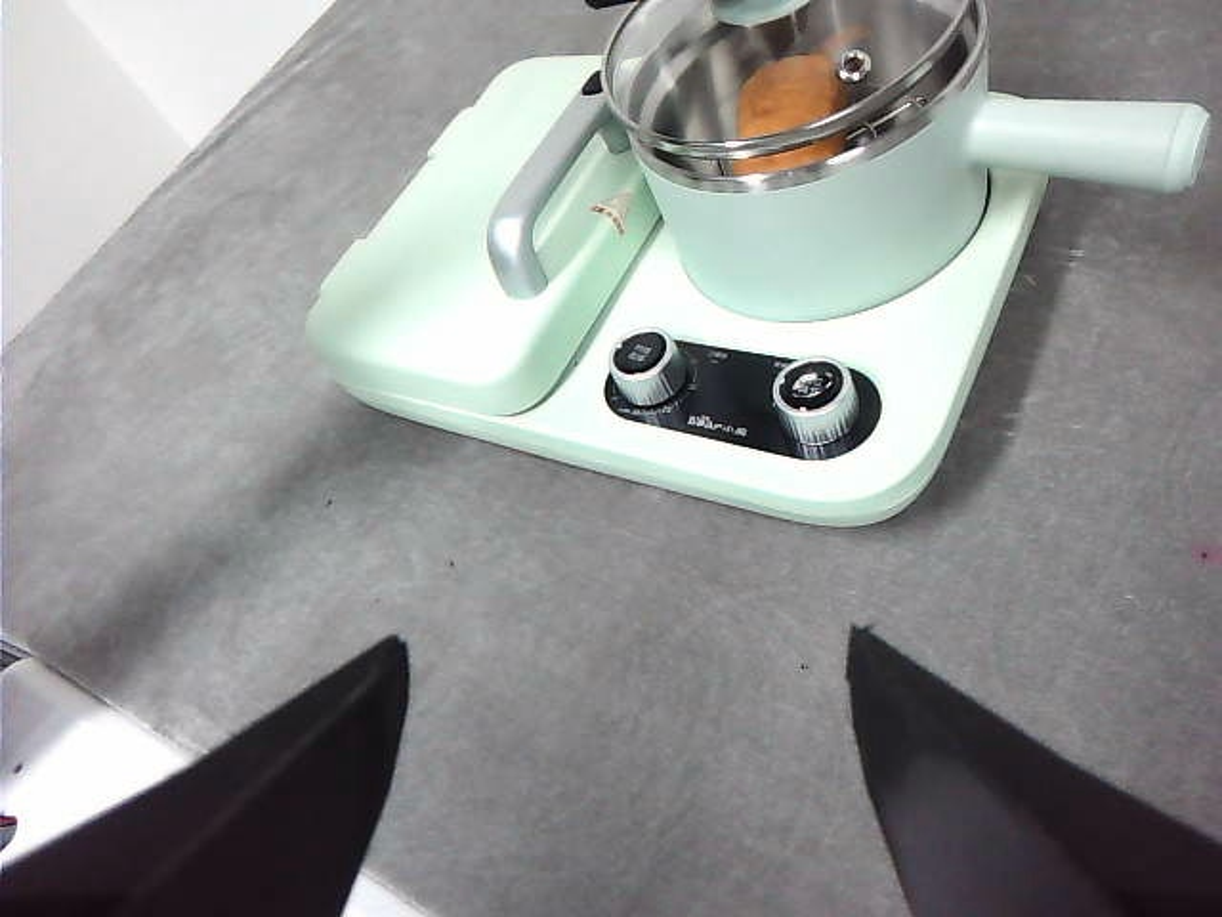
**If an outpainting tool extended the scene outward past the knob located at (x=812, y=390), away from the chrome handle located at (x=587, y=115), which border would grow, right or left? Answer in JSON.**
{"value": "right"}

**From which side should air be blown at the knob to move it toward the photo's middle, left or right? Answer in JSON.**
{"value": "right"}

